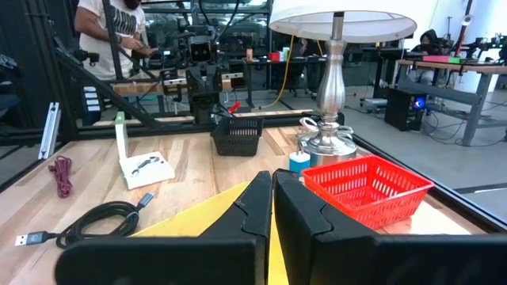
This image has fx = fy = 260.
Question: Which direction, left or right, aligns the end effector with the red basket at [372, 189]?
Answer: Right

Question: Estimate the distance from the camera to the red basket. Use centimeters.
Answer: 44.5 cm

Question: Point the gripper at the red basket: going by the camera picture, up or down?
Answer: Down

